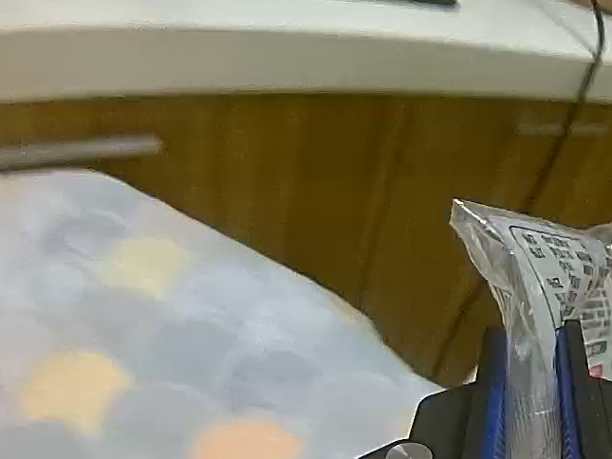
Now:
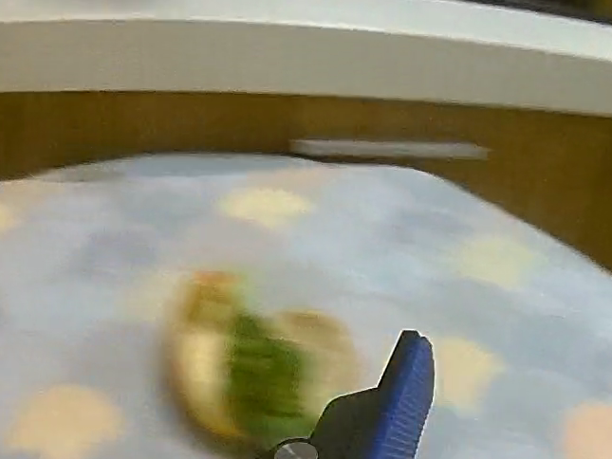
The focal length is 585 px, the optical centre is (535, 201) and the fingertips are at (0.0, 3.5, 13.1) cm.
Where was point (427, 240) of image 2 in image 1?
[85, 247]
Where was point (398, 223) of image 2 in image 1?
[56, 232]
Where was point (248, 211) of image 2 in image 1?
out of view
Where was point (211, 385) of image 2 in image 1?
out of view
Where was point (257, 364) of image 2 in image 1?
out of view
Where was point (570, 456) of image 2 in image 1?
out of view
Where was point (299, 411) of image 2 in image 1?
out of view
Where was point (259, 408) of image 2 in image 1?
out of view
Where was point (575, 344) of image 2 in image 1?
[220, 352]
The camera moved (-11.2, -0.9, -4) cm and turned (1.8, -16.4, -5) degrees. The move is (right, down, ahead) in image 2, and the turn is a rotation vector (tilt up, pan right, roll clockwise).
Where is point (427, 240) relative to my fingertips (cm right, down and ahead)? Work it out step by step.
Match in image 1: (85, 247)
Lens distortion: too large to triangulate
Estimated depth ≈ 36.4 cm
Right of the camera = (x - centre x) × depth / focal length = (427 - 535) × 36.4 / 585 = -6.7 cm
Down from the camera = (y - centre y) × depth / focal length = (240 - 201) × 36.4 / 585 = 2.4 cm
Offset = (right, down, depth) - fingertips = (-6.7, 2.4, 36.4) - (0.0, 3.5, 13.1) = (-6.7, -1.1, 23.3) cm
If I closed now, would that point be between the fingertips? no
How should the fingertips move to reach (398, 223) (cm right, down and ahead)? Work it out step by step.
Match in image 1: (56, 232)
Lens distortion: too large to triangulate
Estimated depth ≈ 36.6 cm
Right of the camera ≈ -8.8 cm
Down from the camera ≈ 1.4 cm
Offset = (right, down, depth) - fingertips = (-8.8, 1.4, 36.6) - (0.0, 3.5, 13.1) = (-8.8, -2.1, 23.5) cm
If I closed now, would that point be between the fingertips? no
